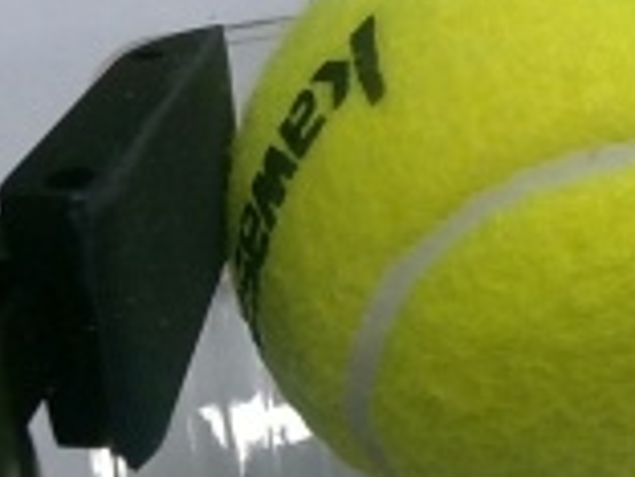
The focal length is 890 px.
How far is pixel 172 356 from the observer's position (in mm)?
91

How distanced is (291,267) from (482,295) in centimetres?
1.7

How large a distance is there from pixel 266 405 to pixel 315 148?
5.17 inches

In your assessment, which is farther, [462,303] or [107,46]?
[107,46]

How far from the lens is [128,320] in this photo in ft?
0.265

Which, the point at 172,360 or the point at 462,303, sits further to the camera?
the point at 172,360

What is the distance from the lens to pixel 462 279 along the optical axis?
67 millimetres

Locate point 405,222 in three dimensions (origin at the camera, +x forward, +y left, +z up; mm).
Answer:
(68, -7, 1)

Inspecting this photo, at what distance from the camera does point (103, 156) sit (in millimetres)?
81

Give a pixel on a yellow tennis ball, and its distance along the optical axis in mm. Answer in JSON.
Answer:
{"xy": [527, 218], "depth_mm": 65}

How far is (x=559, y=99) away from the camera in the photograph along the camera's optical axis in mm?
65

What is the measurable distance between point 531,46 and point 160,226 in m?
0.039

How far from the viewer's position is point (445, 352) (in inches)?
2.76

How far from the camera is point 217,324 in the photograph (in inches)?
8.03

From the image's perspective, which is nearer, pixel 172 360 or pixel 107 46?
pixel 172 360

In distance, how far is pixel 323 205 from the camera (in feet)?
0.239

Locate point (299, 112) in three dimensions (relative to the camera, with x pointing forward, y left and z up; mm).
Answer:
(76, 1, 11)

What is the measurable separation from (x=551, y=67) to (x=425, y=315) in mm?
22
